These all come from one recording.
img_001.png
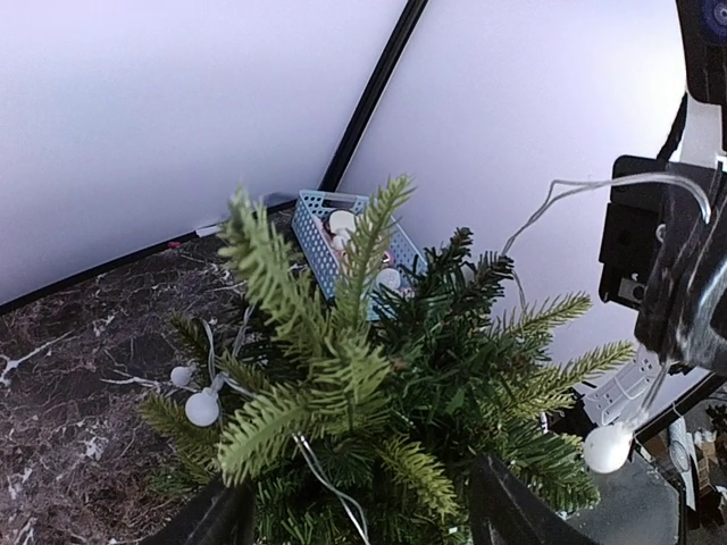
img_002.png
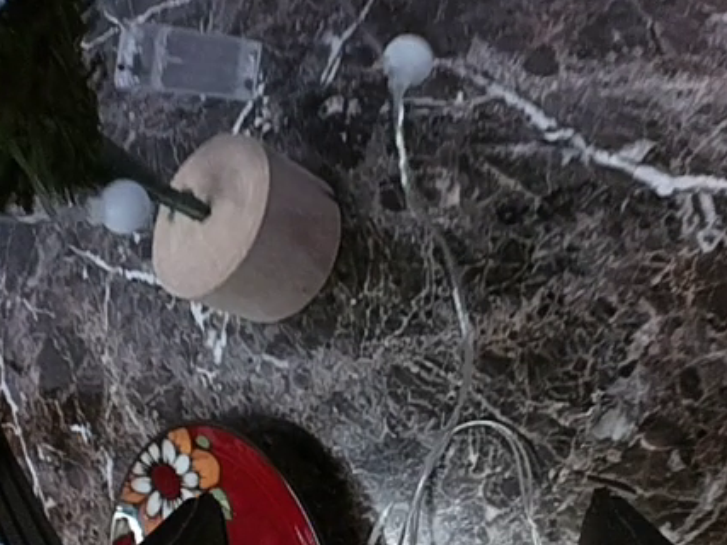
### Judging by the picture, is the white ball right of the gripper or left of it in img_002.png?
left

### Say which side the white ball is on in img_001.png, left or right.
left

